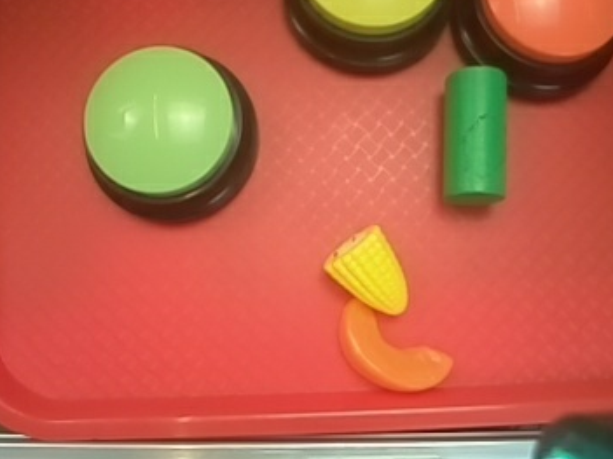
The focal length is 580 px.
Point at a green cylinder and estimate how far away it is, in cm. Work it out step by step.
Pixel: (474, 135)
Edges: (442, 136), (505, 136)
Apparent size = 505 - 442 = 63 px
Real size ≈ 2.9 cm
Distance = focal length · real size / apparent size = 580 · 2.9 / 63 = 26.7 cm
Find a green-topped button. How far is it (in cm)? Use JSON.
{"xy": [161, 121], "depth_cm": 25.7}
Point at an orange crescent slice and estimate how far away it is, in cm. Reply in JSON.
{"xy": [390, 356], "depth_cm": 28.2}
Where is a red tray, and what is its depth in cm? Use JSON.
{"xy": [32, 365], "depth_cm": 29.1}
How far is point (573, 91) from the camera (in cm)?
29.6
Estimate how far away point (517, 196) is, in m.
0.29
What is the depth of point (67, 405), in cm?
28.8
